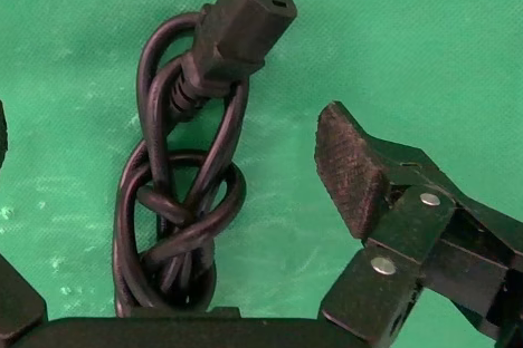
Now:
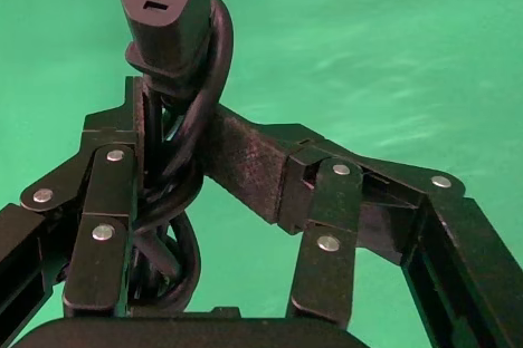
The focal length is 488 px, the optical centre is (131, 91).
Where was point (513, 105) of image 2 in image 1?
hidden
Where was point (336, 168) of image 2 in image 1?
on the gripper
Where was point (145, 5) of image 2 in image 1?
moved
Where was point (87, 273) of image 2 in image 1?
on the gripper
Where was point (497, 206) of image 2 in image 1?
hidden
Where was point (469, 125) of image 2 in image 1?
hidden
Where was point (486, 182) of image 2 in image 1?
hidden
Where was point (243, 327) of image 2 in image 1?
on the gripper
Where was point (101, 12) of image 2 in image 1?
out of view
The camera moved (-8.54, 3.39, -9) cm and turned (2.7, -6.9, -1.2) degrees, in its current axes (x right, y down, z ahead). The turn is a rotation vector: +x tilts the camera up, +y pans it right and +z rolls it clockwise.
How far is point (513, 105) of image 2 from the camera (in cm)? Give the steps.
Same point in image 1: hidden, so can't triangulate
Depth ≈ 26.6 cm
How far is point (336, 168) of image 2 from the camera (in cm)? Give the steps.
Same point in image 1: it moves with the camera, so can't triangulate
Depth ≈ 11.7 cm
